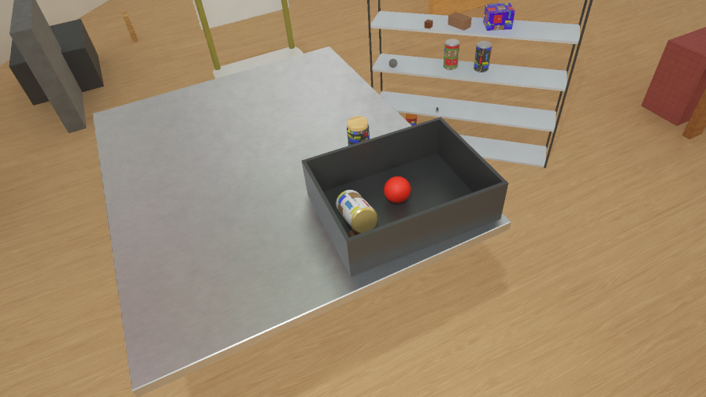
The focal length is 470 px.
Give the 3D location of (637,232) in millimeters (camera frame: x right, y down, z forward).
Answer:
(1173, 142, 1956)

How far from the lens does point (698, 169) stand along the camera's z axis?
2.200m

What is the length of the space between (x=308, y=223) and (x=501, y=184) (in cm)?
47.5

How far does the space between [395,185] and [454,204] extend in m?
0.180

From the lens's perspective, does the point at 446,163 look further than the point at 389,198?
Yes

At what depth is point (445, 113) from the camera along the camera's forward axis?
2.283 m

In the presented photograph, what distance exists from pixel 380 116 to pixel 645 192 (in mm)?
1382

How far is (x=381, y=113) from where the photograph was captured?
1524 mm

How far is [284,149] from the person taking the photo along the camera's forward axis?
1.424 m

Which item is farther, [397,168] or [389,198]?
[397,168]

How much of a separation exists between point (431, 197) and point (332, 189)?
26.3 cm

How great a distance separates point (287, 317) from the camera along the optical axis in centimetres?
100.4

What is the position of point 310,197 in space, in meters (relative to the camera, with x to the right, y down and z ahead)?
(-0.113, -0.003, 1.248)

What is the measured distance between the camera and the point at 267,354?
1.674m

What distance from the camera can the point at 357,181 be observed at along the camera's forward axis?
1293mm

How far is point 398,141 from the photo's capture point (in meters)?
1.266

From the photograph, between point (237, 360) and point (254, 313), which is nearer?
point (254, 313)
